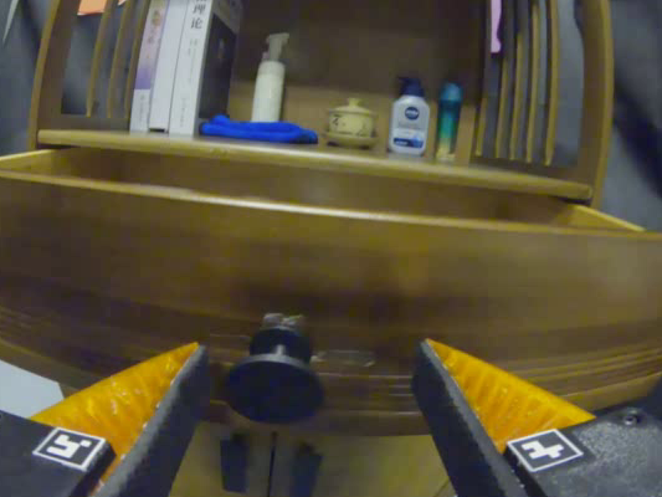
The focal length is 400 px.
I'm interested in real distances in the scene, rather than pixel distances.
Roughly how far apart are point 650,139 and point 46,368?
109.2 centimetres

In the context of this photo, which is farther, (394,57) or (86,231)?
(394,57)

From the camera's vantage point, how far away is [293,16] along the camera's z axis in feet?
1.857

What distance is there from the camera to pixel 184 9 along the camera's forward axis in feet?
1.371

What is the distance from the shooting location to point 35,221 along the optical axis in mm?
152

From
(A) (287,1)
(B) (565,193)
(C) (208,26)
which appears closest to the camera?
(B) (565,193)

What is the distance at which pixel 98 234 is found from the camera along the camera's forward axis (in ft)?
0.509

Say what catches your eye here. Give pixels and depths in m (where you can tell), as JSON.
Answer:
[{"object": "drawer", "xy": [309, 287], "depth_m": 0.167}, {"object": "dark round knob", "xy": [273, 378]}, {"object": "countertop", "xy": [309, 157], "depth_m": 0.305}]

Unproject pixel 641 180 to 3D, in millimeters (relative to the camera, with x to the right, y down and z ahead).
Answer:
(737, -147, 718)

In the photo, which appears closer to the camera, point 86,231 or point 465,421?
point 465,421

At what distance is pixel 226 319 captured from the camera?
17.2 cm

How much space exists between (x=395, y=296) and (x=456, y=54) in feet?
1.997

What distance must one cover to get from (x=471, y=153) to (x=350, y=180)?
38.3 cm

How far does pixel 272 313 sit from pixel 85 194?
10.1 cm

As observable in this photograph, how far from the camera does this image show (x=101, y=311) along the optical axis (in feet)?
0.559

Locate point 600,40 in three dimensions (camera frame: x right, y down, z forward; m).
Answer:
(0.264, -0.214, 0.264)

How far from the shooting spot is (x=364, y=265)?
16.4 centimetres

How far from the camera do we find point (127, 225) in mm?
154
